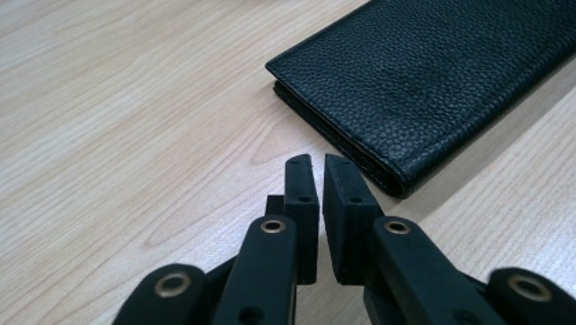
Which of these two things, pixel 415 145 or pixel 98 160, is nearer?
pixel 415 145

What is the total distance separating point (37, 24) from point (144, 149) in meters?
0.21

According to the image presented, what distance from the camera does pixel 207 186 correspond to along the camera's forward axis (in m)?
0.14

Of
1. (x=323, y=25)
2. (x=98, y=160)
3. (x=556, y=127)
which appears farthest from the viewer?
(x=323, y=25)

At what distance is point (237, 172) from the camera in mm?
141

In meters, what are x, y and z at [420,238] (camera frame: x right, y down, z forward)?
(0.029, 0.017, 0.066)

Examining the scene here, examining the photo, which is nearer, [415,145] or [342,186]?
[342,186]

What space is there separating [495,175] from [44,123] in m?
0.24

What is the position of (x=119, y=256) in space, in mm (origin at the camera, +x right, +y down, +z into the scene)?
(-72, 40, 127)

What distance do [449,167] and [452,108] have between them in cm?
2.5

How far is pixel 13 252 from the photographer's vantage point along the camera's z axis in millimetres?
136

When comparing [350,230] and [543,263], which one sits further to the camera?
[543,263]

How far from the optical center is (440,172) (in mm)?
126

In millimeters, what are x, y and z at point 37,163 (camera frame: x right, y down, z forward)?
(-139, 0, 165)

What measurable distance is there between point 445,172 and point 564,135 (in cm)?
5.3

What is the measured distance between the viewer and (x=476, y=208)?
11.5 cm

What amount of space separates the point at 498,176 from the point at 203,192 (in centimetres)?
12.6

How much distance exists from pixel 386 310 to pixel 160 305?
1.80 inches

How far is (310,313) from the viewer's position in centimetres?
10.6

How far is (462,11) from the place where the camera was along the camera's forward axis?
0.16m

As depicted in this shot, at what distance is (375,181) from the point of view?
0.404ft

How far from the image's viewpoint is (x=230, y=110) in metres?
0.16

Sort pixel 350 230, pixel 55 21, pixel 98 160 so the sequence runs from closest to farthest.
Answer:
pixel 350 230 → pixel 98 160 → pixel 55 21
